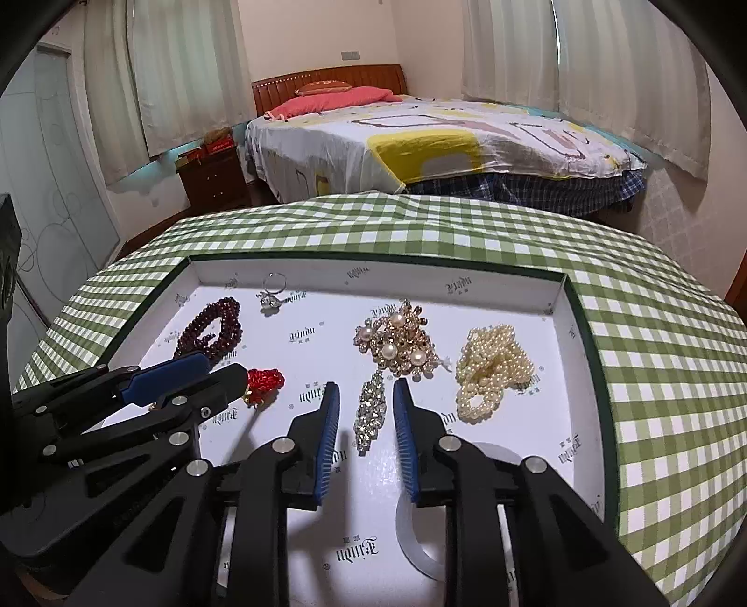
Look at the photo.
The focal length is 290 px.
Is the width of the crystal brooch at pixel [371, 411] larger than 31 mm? No
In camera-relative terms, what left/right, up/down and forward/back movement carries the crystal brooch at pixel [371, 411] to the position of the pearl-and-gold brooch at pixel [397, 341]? 15 mm right / 36 mm up / 20 mm forward
